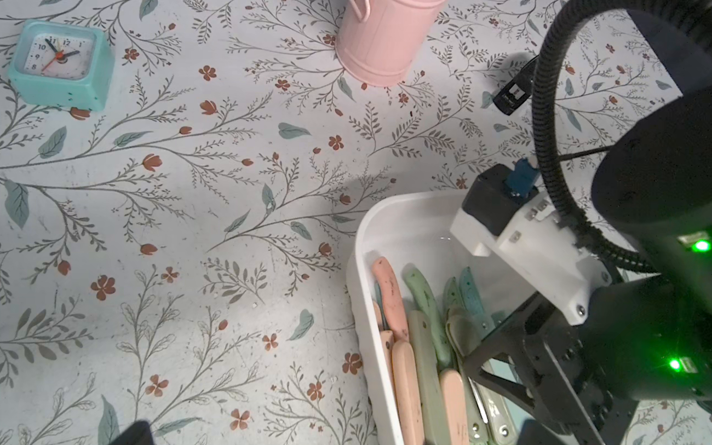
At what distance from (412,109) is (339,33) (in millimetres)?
113

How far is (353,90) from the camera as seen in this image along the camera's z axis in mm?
410

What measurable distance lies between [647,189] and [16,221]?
0.378m

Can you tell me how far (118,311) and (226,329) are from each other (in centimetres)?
7.8

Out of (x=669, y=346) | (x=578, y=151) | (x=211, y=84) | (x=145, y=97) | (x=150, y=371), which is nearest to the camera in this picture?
(x=669, y=346)

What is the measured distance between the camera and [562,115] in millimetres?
504

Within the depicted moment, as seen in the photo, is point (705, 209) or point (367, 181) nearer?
point (705, 209)

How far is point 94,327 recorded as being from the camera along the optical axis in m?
0.250

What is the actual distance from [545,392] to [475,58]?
41.0 centimetres

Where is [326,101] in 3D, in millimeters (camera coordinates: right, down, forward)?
(-32, -120, 392)

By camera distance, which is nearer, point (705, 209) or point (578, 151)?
point (705, 209)

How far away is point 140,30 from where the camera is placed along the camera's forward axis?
1.161 feet

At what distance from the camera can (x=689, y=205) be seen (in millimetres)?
123

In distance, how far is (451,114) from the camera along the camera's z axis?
44.3cm

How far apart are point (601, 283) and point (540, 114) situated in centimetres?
10.0

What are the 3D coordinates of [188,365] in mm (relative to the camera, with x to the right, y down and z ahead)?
(-123, 98, 260)

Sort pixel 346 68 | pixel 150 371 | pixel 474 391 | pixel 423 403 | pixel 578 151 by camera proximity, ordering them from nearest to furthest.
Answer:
pixel 150 371 < pixel 423 403 < pixel 474 391 < pixel 346 68 < pixel 578 151

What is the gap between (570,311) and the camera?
21.0cm

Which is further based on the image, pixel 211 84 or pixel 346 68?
pixel 346 68

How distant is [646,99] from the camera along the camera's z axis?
58.0 centimetres

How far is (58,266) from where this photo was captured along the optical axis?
0.842 feet

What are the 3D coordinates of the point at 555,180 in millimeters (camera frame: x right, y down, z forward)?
(101, -20, 196)
